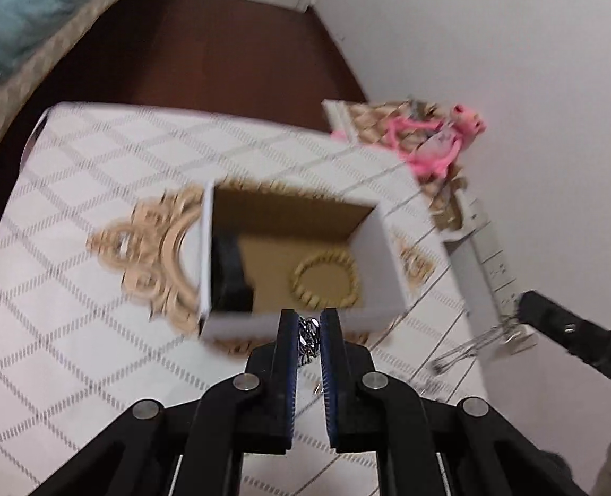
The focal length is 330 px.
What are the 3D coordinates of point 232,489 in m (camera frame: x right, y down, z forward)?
(-0.015, 0.049, 0.051)

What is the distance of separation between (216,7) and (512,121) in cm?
186.4

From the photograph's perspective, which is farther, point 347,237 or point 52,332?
point 347,237

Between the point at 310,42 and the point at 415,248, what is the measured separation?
5.880 ft

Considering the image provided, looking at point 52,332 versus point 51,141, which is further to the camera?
point 51,141

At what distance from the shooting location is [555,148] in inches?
23.16

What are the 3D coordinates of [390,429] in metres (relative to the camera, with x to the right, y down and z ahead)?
(0.019, 0.041, 0.063)

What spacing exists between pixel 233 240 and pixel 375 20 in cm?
152.2

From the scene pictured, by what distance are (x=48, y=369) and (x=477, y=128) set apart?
40.34 inches

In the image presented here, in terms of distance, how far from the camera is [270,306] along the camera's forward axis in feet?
1.013

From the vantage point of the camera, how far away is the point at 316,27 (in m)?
1.827

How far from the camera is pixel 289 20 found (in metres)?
1.815

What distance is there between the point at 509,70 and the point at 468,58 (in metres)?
0.175

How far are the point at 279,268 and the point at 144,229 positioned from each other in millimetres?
145

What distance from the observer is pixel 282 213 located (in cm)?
32.1

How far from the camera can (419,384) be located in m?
0.321

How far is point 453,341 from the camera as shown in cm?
36.9

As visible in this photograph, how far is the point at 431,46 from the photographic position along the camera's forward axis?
3.128 feet

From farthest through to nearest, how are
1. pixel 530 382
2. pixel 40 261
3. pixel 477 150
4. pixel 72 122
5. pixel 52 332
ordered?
pixel 477 150 → pixel 530 382 → pixel 72 122 → pixel 40 261 → pixel 52 332

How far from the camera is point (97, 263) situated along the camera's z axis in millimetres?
261

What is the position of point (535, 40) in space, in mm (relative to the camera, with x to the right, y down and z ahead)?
(617, -544, 571)

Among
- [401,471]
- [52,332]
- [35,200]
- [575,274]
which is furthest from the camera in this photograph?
[575,274]

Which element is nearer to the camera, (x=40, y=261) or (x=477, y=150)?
(x=40, y=261)
